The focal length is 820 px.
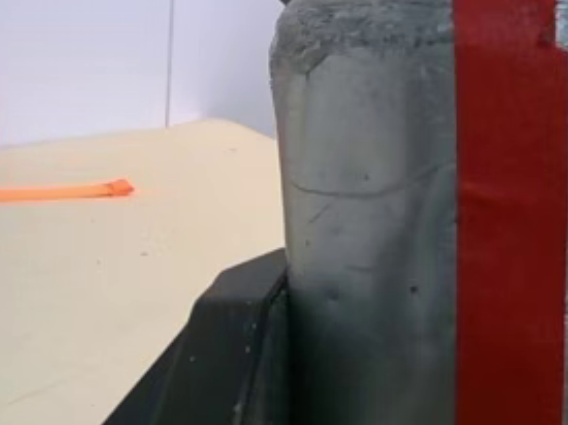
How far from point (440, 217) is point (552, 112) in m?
0.013

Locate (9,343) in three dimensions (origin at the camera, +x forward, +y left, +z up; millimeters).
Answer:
(428, 135, -66)

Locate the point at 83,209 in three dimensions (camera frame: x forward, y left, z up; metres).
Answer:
(0.634, 0.146, 0.002)

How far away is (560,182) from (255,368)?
3.0 cm

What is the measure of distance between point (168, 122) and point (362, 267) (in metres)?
0.852

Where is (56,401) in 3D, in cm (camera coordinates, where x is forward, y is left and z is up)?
(37.9, 10.0, -8.4)

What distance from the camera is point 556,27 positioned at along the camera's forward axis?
6.5 centimetres

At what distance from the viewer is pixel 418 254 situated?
6.9 centimetres

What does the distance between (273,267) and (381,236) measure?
22 mm

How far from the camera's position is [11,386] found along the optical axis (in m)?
0.389

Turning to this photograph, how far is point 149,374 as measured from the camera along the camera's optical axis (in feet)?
0.239

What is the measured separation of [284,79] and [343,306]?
0.074ft

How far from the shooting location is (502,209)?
0.066 metres

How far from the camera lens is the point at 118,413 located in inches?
2.73

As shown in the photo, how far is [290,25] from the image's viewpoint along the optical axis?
7.9cm

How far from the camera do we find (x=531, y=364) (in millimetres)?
67

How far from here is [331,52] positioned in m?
0.073
